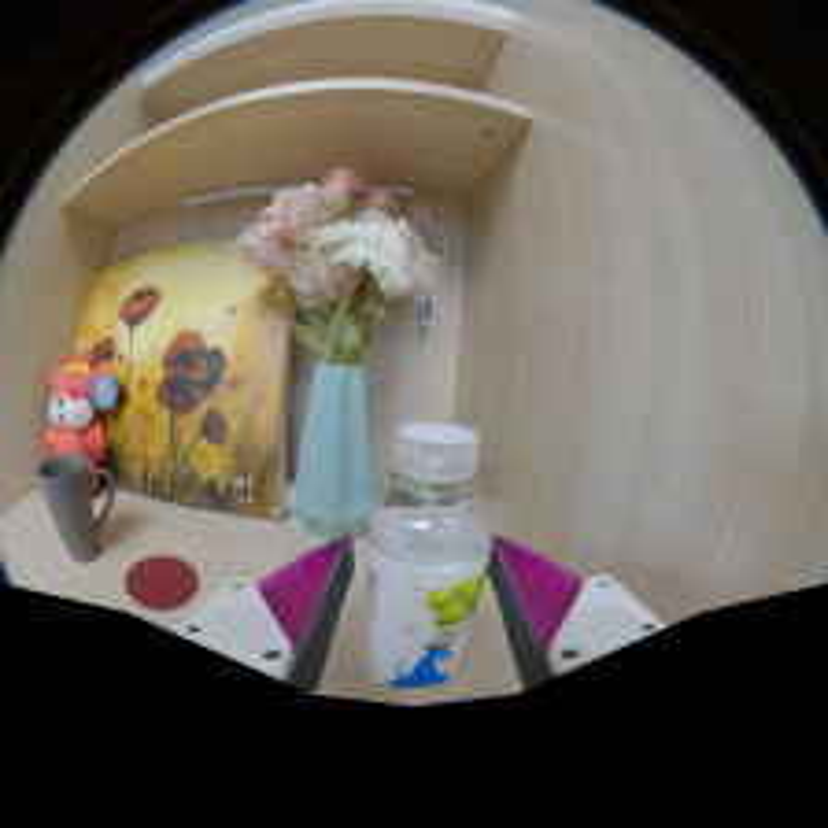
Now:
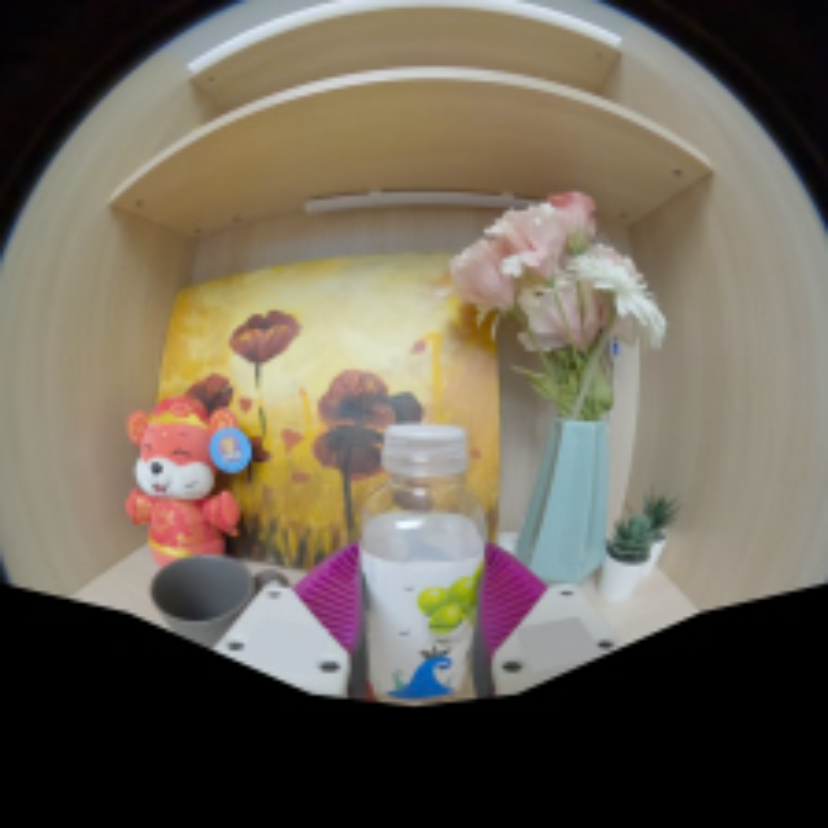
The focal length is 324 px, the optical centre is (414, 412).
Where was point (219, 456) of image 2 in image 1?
[97, 396]
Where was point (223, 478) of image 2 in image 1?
[100, 414]
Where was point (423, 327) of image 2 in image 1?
[238, 294]
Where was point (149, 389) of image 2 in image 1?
[68, 348]
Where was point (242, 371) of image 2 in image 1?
[122, 333]
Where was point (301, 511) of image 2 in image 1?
[145, 443]
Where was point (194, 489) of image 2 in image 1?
[79, 420]
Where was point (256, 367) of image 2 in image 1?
[131, 330]
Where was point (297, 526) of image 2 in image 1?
[142, 456]
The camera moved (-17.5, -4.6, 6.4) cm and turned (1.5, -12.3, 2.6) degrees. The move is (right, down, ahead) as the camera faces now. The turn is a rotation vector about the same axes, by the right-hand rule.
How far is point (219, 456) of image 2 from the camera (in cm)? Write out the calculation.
In image 1: (97, 396)
Lens distortion: too large to triangulate
Estimated depth ~ 31.7 cm
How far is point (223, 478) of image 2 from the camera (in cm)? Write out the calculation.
In image 1: (100, 414)
Lens distortion: too large to triangulate
Estimated depth ~ 36.4 cm
